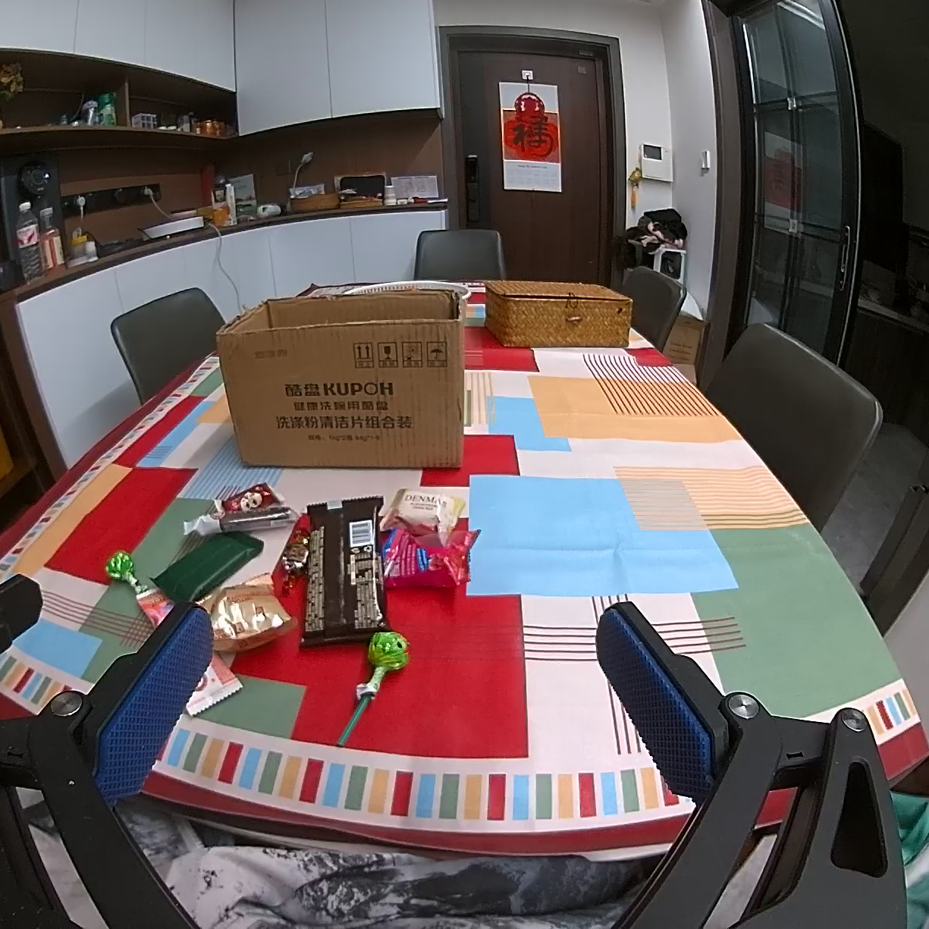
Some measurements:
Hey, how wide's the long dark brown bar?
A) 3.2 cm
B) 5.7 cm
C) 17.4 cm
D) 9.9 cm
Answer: B
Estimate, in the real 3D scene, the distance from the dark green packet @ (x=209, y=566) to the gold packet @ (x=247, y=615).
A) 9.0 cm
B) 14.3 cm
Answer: A
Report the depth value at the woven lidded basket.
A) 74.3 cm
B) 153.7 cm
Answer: A
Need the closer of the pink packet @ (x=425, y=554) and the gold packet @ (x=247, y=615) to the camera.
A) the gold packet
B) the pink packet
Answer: A
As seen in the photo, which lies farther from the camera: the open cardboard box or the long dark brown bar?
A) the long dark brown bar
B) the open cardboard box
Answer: B
